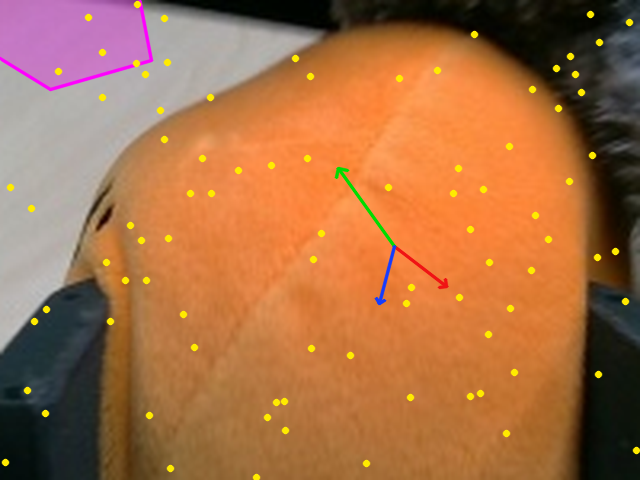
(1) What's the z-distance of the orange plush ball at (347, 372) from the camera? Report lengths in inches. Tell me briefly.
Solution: Somewhere near 2.8 inches.
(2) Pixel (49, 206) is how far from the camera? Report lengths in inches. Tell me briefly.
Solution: 10.7 inches, roughly.
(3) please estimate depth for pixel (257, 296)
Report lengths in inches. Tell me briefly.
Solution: The depth is 2.9 inches.
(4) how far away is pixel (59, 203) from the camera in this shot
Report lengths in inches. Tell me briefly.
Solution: Approximately 10.8 inches.
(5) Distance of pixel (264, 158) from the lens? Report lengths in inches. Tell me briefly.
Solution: Maybe 3.2 inches.
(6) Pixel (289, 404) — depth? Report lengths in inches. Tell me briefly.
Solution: 2.8 inches, roughly.
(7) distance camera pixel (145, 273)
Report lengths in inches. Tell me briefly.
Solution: 3.1 inches, roughly.
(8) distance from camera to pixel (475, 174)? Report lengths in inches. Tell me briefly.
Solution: Around 3.2 inches.
